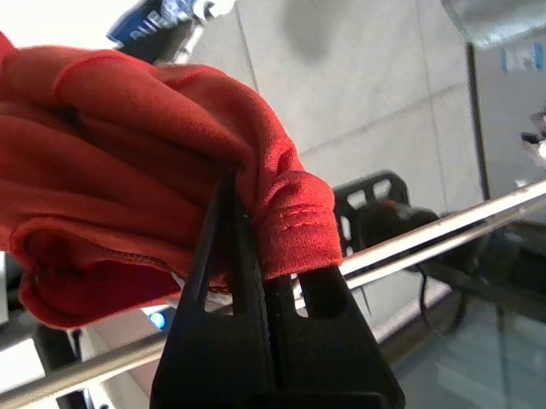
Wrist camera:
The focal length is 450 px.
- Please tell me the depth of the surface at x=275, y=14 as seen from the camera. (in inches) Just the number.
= 43.2
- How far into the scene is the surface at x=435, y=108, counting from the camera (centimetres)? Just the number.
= 148.4
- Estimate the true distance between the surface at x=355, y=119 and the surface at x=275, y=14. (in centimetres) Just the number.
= 37.0
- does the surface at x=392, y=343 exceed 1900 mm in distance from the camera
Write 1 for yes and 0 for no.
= 0
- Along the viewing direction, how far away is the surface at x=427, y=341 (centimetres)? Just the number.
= 156.8
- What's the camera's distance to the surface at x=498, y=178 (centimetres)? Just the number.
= 170.3
